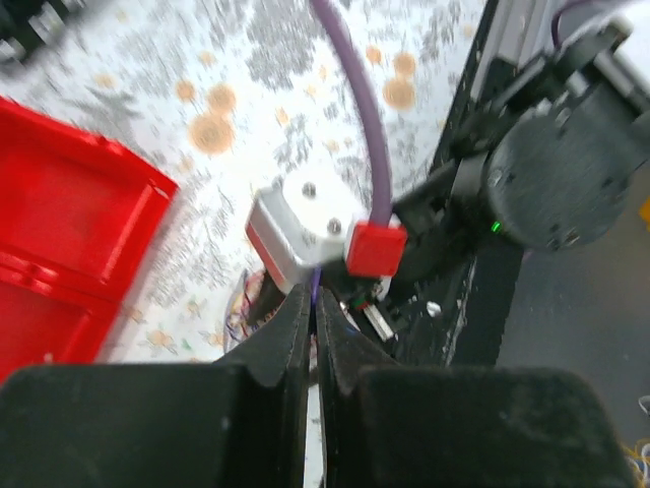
point (392, 252) z distance from camera	5.9in
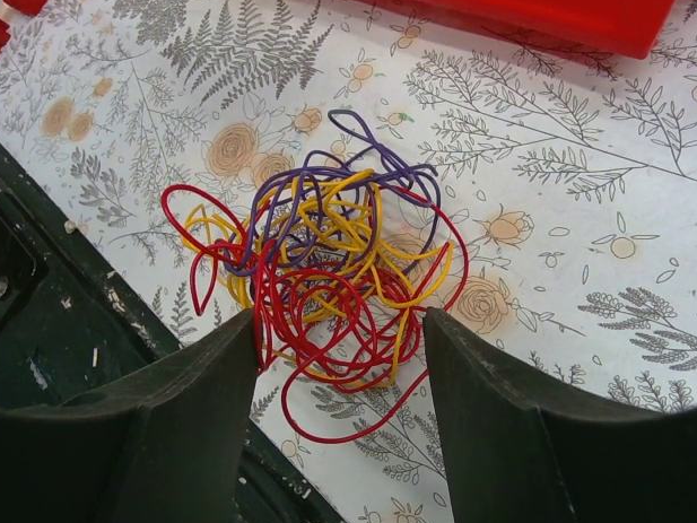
point (95, 227) z distance from camera	12.8in
